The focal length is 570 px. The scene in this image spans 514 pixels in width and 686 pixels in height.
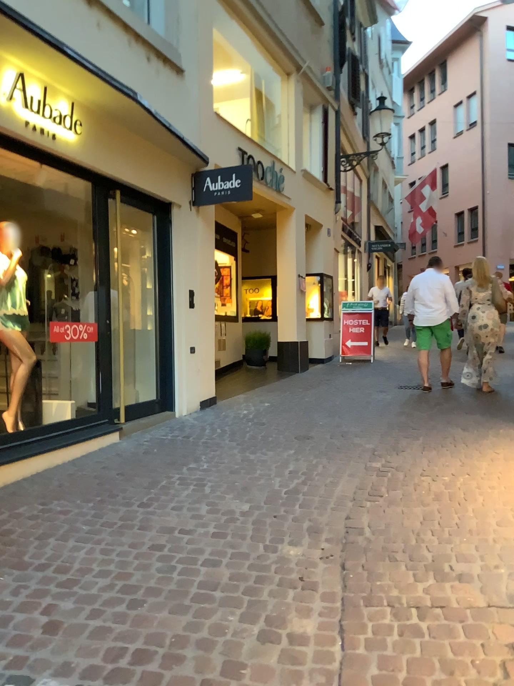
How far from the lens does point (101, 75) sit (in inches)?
164

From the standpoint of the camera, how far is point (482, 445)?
14.8ft

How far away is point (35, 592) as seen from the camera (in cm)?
248

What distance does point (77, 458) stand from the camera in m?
4.45

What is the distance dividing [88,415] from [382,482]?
8.53 feet

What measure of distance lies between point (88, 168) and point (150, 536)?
9.92 ft

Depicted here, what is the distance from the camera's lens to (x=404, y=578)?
2564 mm

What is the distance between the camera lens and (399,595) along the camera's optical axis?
243 cm

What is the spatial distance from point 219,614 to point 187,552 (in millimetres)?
568

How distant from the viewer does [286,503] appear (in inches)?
139

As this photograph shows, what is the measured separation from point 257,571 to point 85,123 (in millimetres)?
3642

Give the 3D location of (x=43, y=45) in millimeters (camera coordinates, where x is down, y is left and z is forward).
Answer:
(-1886, 1388, 3705)

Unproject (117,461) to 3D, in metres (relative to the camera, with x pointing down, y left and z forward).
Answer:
(0.97, 1.07, 4.43)

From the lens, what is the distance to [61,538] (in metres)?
3.01

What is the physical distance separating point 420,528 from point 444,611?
81 centimetres

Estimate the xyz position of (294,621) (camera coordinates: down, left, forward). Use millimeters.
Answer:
(1141, -154, 2270)

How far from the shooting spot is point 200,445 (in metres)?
4.92

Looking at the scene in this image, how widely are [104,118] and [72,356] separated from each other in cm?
204
